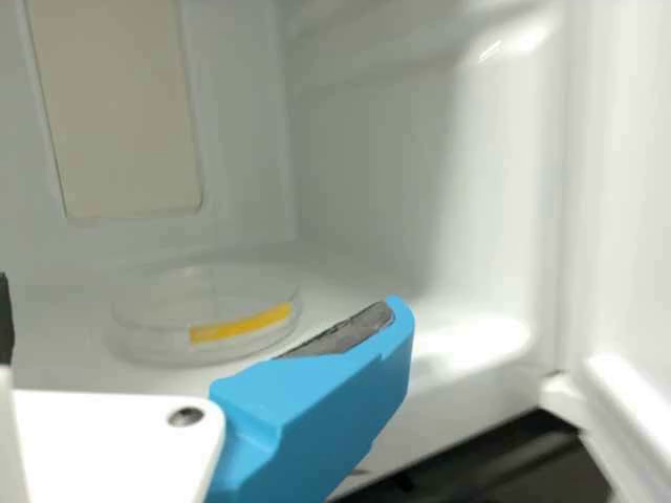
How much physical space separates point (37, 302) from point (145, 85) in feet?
0.544

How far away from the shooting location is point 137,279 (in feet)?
1.146

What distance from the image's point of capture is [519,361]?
20.4cm

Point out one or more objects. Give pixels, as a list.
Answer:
- clear petri dish (243, 325)

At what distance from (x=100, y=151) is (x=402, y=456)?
0.941 feet

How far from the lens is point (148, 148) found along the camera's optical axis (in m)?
0.347

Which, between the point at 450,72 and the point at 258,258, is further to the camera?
the point at 258,258

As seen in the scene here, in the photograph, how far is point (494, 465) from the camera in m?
0.198

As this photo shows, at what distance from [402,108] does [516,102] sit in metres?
0.080

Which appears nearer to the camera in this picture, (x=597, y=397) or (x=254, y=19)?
(x=597, y=397)

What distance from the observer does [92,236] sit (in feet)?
1.148

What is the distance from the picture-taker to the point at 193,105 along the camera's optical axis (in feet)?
1.156

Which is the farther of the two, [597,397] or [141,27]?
[141,27]

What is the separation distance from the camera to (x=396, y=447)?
18.3 cm

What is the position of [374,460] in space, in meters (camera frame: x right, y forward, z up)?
(0.015, 0.181, -0.080)

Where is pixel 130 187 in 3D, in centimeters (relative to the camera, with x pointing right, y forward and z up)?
(-15.1, 34.9, 4.7)

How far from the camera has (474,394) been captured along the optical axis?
0.640 feet

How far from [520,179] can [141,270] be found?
0.283m
